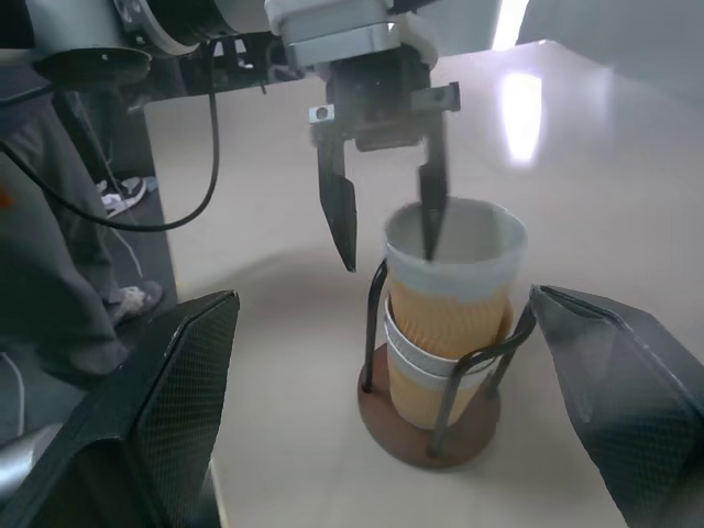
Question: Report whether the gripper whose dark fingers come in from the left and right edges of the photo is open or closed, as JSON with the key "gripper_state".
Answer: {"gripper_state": "open"}

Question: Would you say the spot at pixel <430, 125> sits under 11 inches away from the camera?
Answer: Yes

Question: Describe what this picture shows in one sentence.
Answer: A robot arm's two-fingered gripper hovers over stacked paper cups in a holder on a pale table, seen between the dark fingers of another gripper, with a person's legs and shoes at the left.

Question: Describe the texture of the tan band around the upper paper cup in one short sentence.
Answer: The tan band has a ridged, corrugated texture.

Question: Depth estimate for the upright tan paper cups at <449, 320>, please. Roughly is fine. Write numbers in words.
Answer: Eight inches

